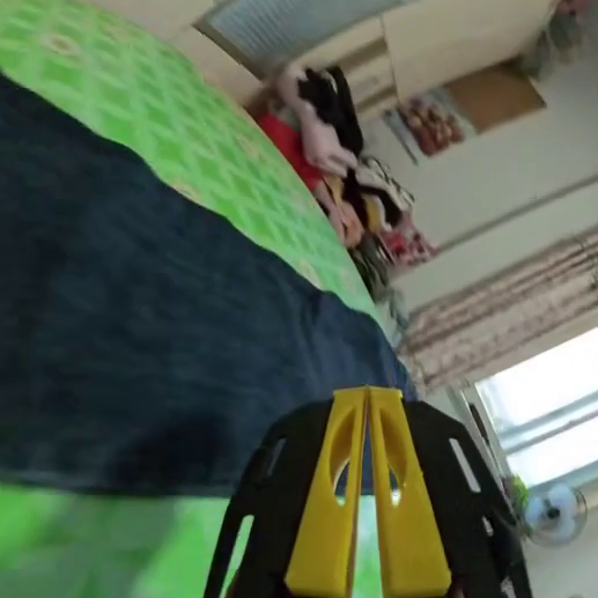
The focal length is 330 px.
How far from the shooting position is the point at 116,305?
0.210m

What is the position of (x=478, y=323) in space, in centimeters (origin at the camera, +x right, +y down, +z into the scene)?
(109.1, 10.4, 180.8)

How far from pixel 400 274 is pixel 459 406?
103.9 centimetres

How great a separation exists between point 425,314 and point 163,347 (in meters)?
2.007

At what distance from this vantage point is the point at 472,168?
195.7 centimetres

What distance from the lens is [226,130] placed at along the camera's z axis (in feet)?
2.117

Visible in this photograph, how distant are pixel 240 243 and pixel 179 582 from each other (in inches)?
13.24

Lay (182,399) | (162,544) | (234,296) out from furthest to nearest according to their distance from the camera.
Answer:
(234,296) → (182,399) → (162,544)

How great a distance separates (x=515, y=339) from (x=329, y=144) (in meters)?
1.604

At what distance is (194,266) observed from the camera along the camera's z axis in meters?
0.305

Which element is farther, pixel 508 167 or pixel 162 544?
pixel 508 167

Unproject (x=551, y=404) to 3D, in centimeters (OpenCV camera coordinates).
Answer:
(211.6, 76.5, 209.3)

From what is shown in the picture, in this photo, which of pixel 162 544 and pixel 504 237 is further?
pixel 504 237

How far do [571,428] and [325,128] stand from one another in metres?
2.809

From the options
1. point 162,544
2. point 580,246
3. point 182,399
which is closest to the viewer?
point 162,544

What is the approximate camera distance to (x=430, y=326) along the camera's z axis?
1.966 metres

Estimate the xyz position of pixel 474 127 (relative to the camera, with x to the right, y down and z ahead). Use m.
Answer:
(1.093, -1.239, 1.902)

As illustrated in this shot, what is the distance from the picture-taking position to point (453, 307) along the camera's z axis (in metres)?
1.909

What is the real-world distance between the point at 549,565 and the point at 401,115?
361.2 centimetres

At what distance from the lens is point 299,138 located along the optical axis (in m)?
1.271

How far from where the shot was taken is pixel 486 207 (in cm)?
194.4

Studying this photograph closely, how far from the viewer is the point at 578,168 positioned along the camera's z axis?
1.648 metres

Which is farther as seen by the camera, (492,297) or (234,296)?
(492,297)
